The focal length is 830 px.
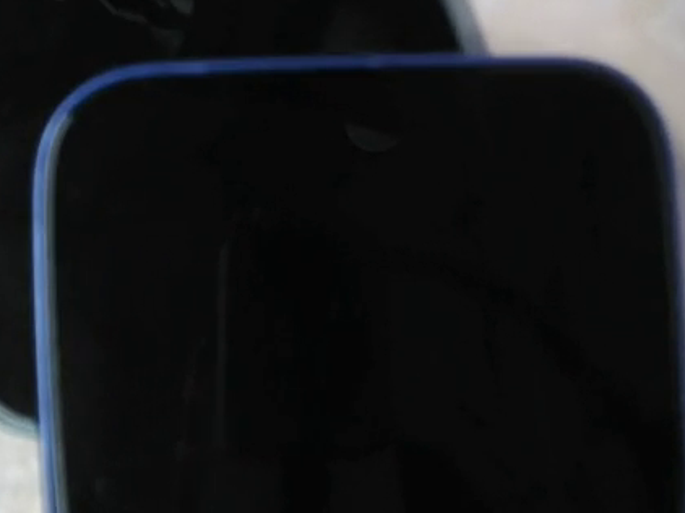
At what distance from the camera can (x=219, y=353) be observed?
87mm

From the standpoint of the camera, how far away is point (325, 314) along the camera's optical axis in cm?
8.9

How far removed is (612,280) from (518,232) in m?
0.01

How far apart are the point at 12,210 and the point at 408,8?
0.05 meters

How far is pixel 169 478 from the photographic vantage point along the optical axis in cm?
8.7

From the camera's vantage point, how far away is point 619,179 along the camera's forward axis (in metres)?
0.09

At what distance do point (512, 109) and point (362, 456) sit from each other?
0.04 meters

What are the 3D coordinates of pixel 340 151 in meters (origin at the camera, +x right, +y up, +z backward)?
(0.000, 0.011, -0.090)

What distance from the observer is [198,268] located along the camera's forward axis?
3.45 inches

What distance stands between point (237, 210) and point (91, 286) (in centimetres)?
1.8

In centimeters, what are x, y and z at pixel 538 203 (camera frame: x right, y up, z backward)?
(2.2, 0.6, -9.0)

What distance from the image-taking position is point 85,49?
9.9 cm

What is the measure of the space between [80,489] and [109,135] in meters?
0.04

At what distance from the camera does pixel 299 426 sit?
8.8 centimetres

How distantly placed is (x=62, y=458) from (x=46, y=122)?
0.131 ft

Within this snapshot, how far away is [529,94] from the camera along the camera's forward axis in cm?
8.9

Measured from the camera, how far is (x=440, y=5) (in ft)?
0.32

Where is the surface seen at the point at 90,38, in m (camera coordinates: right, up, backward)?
(-0.031, 0.027, -0.099)
